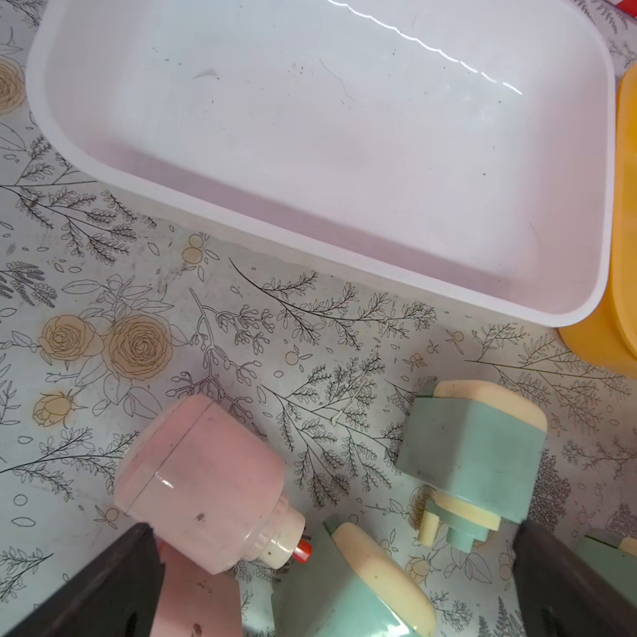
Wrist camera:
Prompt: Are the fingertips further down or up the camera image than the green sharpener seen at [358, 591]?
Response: up

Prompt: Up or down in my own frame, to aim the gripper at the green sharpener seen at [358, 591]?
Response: down

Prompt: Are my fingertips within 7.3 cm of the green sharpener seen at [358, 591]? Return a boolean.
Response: false

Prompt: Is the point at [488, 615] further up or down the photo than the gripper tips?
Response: down

